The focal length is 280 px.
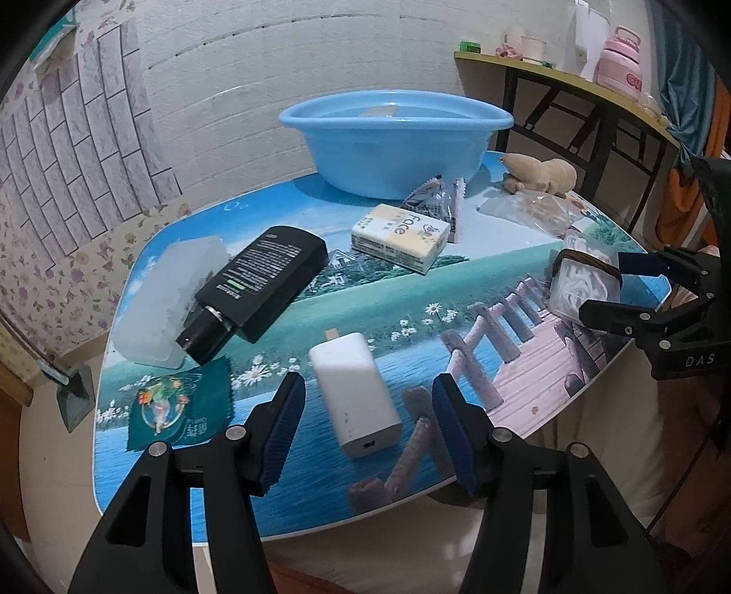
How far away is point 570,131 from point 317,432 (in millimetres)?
950

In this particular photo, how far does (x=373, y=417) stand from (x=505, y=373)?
0.086 meters

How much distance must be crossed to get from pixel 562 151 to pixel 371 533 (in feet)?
3.045

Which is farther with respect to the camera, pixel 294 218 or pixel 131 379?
pixel 294 218

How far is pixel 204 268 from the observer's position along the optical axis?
186mm

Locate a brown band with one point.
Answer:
(592,262)

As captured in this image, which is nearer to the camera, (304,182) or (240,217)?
(240,217)

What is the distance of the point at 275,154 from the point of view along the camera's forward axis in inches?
26.37

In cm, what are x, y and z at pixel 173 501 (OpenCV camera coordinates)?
(-5.0, 5.1, 4.5)

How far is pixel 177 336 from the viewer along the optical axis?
150 mm

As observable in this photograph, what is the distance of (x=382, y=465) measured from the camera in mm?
116

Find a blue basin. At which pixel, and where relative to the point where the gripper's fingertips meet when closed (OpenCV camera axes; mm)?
(389,160), offset (18, -157, 84)

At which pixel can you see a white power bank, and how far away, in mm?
(356, 392), 107 mm

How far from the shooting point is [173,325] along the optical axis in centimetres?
14.9

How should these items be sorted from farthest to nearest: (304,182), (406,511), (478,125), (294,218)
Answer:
(304,182)
(294,218)
(478,125)
(406,511)

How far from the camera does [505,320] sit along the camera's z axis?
0.166 meters

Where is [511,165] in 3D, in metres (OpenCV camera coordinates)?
(0.156, -0.152, 0.248)

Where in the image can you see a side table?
(571,87)

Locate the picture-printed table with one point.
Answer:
(457,283)

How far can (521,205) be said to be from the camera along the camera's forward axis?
23.8cm

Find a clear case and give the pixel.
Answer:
(156, 297)

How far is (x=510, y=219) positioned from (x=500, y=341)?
0.500 feet

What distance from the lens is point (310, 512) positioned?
0.333 feet
